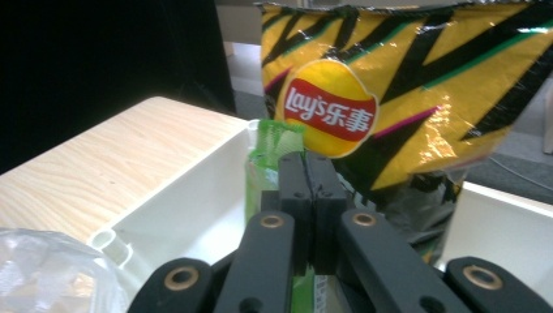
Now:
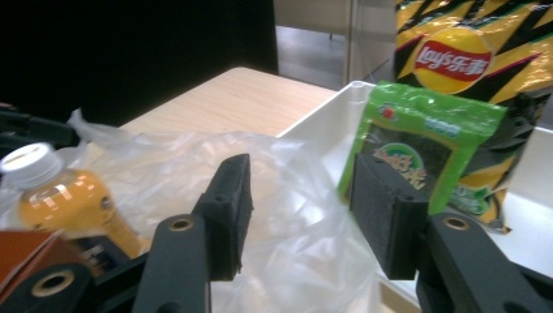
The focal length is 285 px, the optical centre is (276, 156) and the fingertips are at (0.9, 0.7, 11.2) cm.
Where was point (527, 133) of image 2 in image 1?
[444, 220]
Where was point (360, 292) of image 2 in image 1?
out of view
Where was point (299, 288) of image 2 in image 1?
out of view
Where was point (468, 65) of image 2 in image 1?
[349, 118]
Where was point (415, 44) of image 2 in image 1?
[281, 84]
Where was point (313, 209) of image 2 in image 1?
out of view
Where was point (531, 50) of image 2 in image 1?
[425, 100]
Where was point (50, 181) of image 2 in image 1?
out of view
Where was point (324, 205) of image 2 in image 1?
out of view
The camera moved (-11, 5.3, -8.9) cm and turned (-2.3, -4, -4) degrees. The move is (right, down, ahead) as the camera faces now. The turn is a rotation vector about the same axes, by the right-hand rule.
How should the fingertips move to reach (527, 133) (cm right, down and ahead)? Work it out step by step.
Same point in image 1: (444, 220)
Lens distortion: small
Without the rotation = (444, 220) rotated by (2.3, 4, 4) degrees = (466, 223)
Parallax in y = 223 - 133 = 90 px
Pixels from centre = 223 - 156 = 67 px
Depth = (focal length * move down - pixels from centre * move ahead) / parallax = (285 * 5.3 - 67 * (-8.9)) / 90 = (1510.5 - (-596.3)) / 90 = 2106.8 / 90 = 23.4 cm
Right of the camera: about 20.9 cm
Down from the camera: about -1.9 cm
Offset = (right, down, depth) - fingertips = (20.9, -1.9, 23.4) - (0.9, 0.7, 11.2) = (20.0, -2.6, 12.2) cm
Is that point where the fingertips would close? no
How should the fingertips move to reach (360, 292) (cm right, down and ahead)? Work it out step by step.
Same point in image 1: out of view, so can't triangulate
Depth: about 14.7 cm
Right of the camera = (x - centre x) * depth / focal length = (360 - 276) * 14.7 / 285 = 4.3 cm
Down from the camera = (y - centre y) * depth / focal length = (292 - 156) * 14.7 / 285 = 7.0 cm
Offset = (right, down, depth) - fingertips = (4.3, 7.0, 14.7) - (0.9, 0.7, 11.2) = (3.4, 6.3, 3.5) cm
Is that point where the fingertips would close? no
